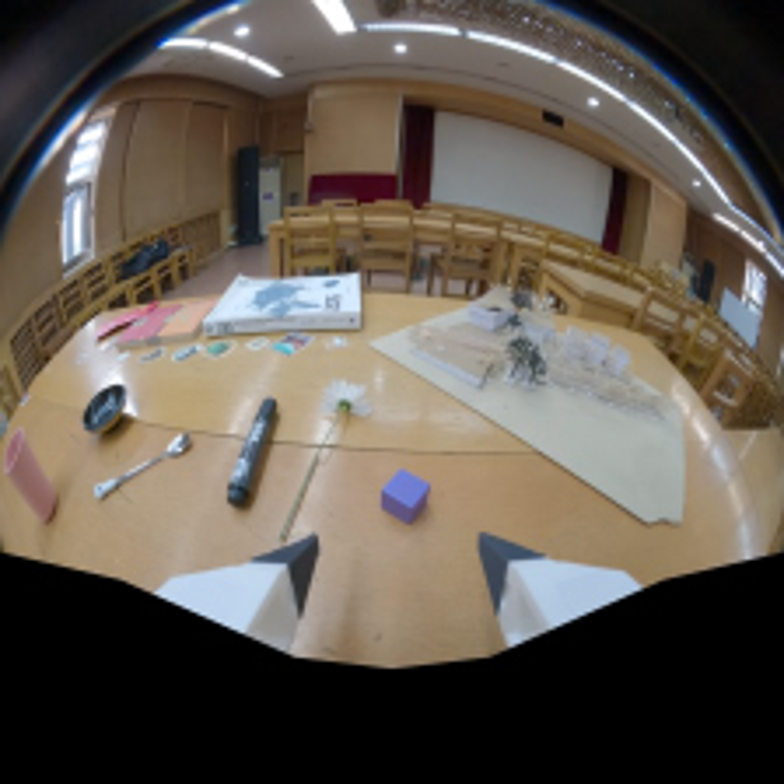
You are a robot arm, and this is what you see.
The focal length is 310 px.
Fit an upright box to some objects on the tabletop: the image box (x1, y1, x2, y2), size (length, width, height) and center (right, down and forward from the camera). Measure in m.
1. purple cube: [382, 469, 430, 522]; [0.031, 0.031, 0.028]; [0.012, 0.089, 0.243] m
2. black marker: [228, 399, 276, 508]; [0.128, 0.020, 0.021]; [-0.133, 0.056, 0.276] m

